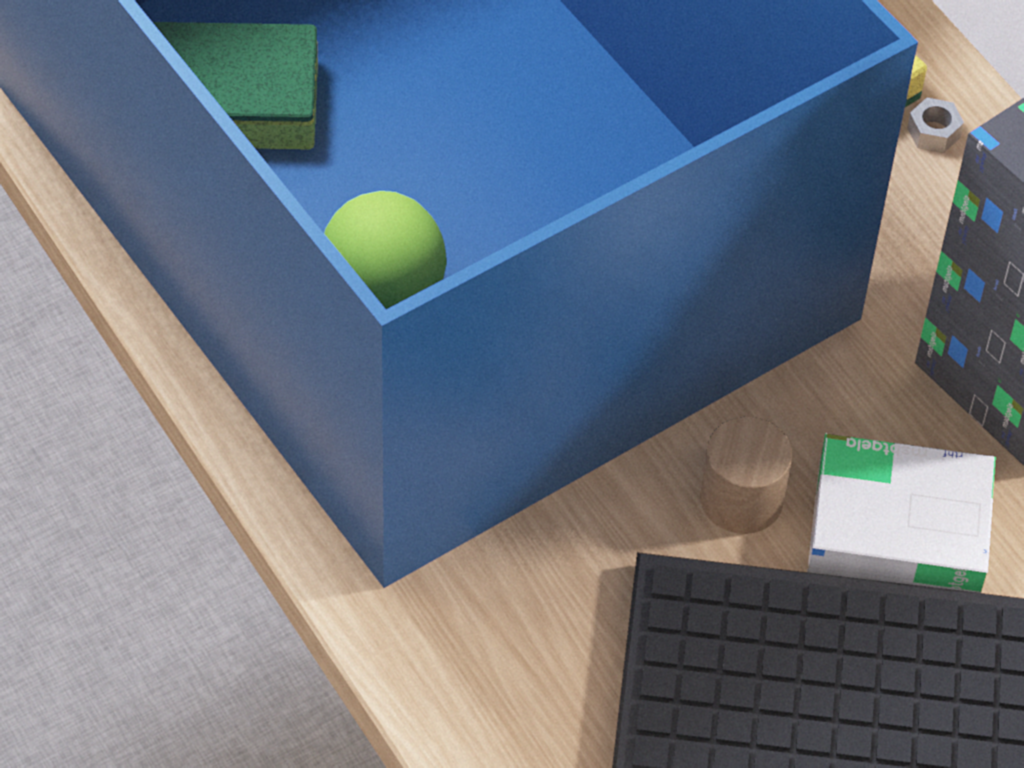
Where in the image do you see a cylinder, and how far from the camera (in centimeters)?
[745,475], 153.2 centimeters

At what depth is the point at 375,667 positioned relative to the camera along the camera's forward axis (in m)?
1.513

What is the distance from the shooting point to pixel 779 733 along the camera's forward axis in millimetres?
1480

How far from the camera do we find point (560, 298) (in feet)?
4.711

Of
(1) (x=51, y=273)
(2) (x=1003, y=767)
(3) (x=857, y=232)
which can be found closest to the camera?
(2) (x=1003, y=767)

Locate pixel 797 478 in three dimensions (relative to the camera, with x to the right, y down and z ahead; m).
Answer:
(0.145, 0.048, 1.584)

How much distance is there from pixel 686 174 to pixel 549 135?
29.1 cm

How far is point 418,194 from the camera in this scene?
1678 millimetres

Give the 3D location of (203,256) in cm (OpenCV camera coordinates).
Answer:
(-15.2, -6.3, 153.8)

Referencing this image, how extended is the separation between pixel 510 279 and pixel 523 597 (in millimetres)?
208

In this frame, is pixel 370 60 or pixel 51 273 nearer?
pixel 370 60

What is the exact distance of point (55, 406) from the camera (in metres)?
2.361

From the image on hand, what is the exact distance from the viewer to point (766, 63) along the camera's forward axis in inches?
62.49

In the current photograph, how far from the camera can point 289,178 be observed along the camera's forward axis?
1682 mm

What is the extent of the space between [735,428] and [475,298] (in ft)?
0.693

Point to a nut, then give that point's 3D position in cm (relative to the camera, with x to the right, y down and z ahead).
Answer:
[938, 115], at (23.5, -14.8, 171.7)

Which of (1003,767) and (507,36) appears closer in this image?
(1003,767)

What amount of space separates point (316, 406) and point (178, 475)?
85.1 centimetres

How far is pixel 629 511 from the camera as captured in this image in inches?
61.79
